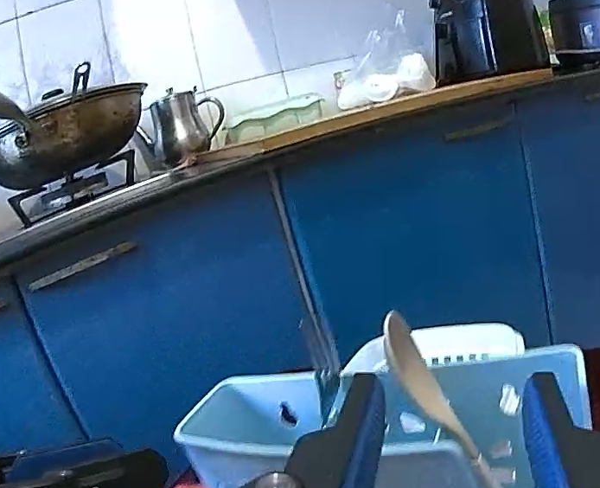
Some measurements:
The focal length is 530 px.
Answer this for the image: the spot at (x=152, y=260) closer to the camera than the spot at (x=597, y=237)? Yes or no? Yes.
Straight-line distance, the spot at (x=515, y=12) to the spot at (x=152, y=260)? Round it. 38 in.
How far from the spot at (x=437, y=109) is the spot at (x=597, y=237)? Round it. 20 in.
How far away does the spot at (x=80, y=345) sit from the point where this was shot? Round it. 26 in.
depth of the spot at (x=515, y=12)
Round it. 42 in.
Next: the spot at (x=437, y=109) or the spot at (x=15, y=324), which is closer to the camera? The spot at (x=15, y=324).
What depth does the camera see the spot at (x=210, y=222) at? Round it. 28 in.
